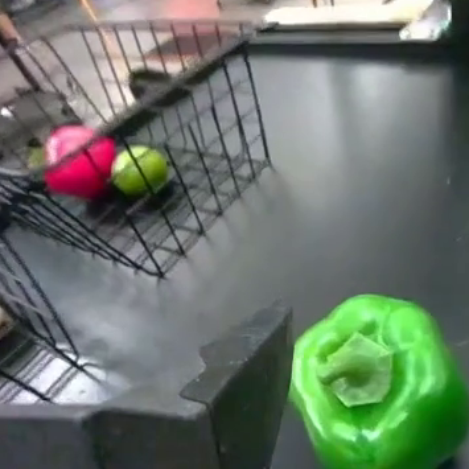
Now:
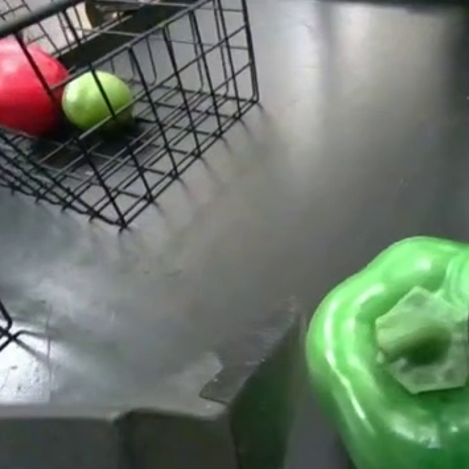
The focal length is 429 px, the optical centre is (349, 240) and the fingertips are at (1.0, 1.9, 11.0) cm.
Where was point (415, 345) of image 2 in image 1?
[352, 374]
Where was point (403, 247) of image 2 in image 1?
[352, 303]
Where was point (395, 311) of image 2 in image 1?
[342, 350]
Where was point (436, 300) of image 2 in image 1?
[369, 342]
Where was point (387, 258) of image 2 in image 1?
[341, 310]
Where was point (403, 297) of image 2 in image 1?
[348, 340]
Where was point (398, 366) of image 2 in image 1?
[340, 388]
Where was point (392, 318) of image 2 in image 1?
[339, 355]
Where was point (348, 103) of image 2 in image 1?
[349, 162]
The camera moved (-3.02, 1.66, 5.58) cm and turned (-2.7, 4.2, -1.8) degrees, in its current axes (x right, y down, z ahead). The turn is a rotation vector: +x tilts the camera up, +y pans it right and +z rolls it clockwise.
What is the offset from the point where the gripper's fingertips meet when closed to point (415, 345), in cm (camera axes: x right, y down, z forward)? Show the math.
Same point in image 1: (352, 374)
Lens distortion: small
With the camera's turn undone = (352, 374) rotated by (2.7, -4.2, 1.8) degrees = (317, 352)
Disparity in x = 317 − 415 = -98 px
Pixels from centre = 317 − 349 = -32 px
Depth = (focal length × move right − pixels from centre × move ahead) ÷ disparity = (429 × (-3.02) − (-32) × 5.58) ÷ (-98) = (-1295.58 − (-178.56)) ÷ (-98) = -1117.02 ÷ (-98) = 11.4 cm
Right of the camera = (x − centre x) × depth ÷ focal length = (415 − 349) × 11.4 ÷ 429 = 1.8 cm
Down from the camera = (y − centre y) × depth ÷ focal length = (345 − 240) × 11.4 ÷ 429 = 2.8 cm
Offset = (right, down, depth) − fingertips = (1.8, 2.8, 11.4) − (1.0, 1.9, 11.0) = (0.8, 0.9, 0.4) cm
Would closing now pinch that exact spot? yes
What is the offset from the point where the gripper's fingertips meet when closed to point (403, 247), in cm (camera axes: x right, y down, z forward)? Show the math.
Same point in image 1: (352, 303)
Lens distortion: small
With the camera's turn undone = (352, 303) rotated by (2.7, -4.2, 1.8) degrees = (319, 282)
Disparity in x = 319 − 403 = -84 px
Pixels from centre = 319 − 349 = -30 px
Depth = (focal length × move right − pixels from centre × move ahead) ÷ disparity = (429 × (-3.02) − (-30) × 5.58) ÷ (-84) = (-1295.58 − (-167.4)) ÷ (-84) = -1128.18 ÷ (-84) = 13.4 cm
Right of the camera = (x − centre x) × depth ÷ focal length = (403 − 349) × 13.4 ÷ 429 = 1.7 cm
Down from the camera = (y − centre y) × depth ÷ focal length = (247 − 240) × 13.4 ÷ 429 = 0.2 cm
Offset = (right, down, depth) − fingertips = (1.7, 0.2, 13.4) − (1.0, 1.9, 11.0) = (0.7, -1.7, 2.4) cm
Would closing now pinch that exact spot? no
